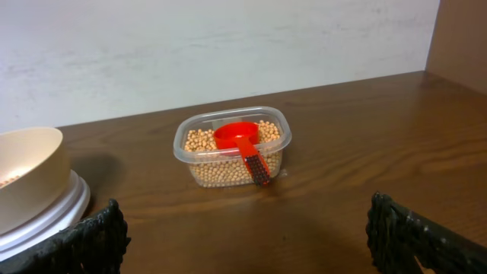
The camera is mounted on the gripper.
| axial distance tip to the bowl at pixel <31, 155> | 24.0 centimeters |
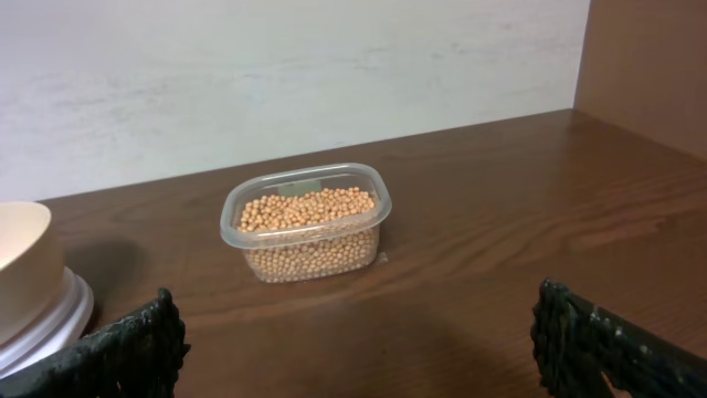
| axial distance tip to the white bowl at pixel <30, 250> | 15.5 centimeters |
